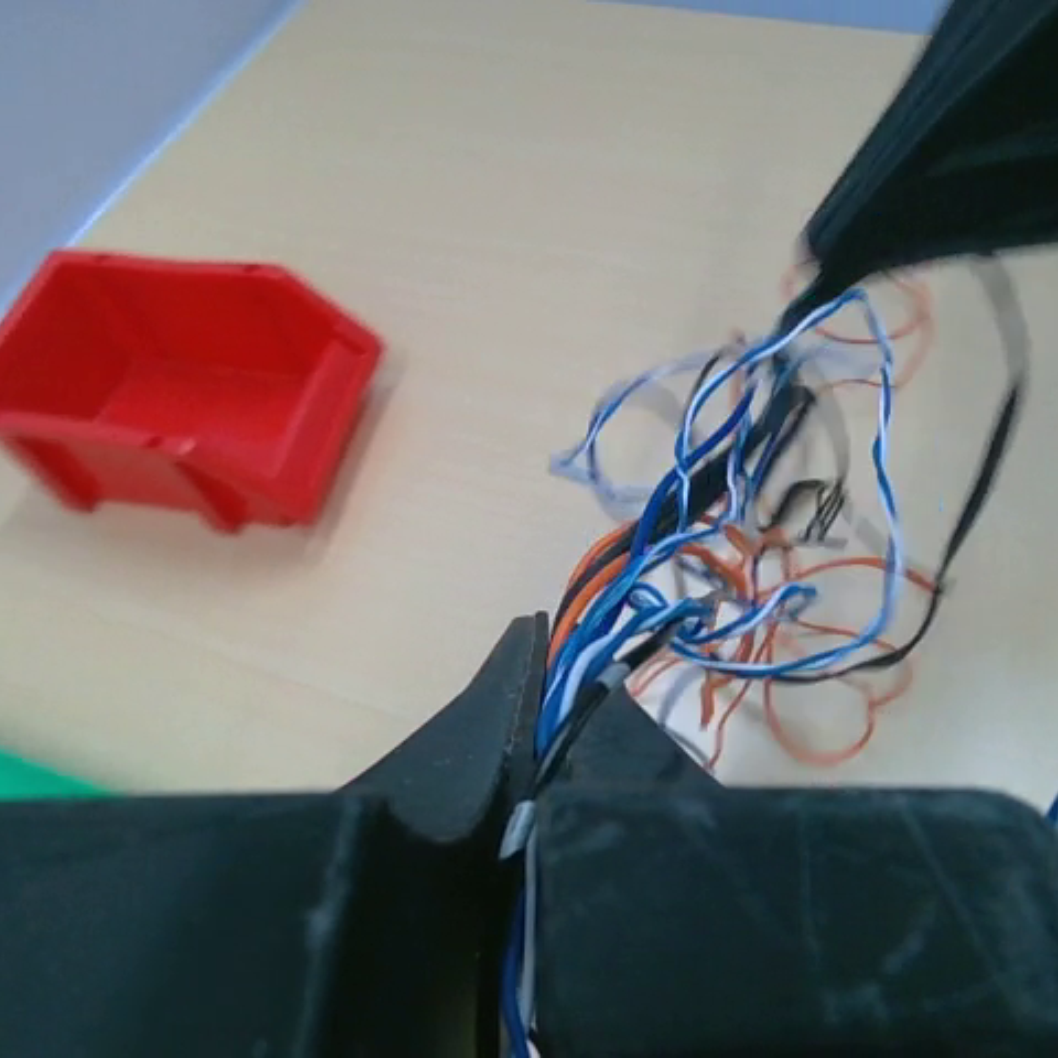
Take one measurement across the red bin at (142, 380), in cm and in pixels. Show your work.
Actual span: about 12.5 cm
Opposite edges: (140, 500), (174, 263)
Span in the image = sqrt((174 - 140)^2 + (500 - 263)^2) = 239 px
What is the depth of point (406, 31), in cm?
69.3
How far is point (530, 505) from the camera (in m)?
0.442
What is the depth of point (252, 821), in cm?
3.3
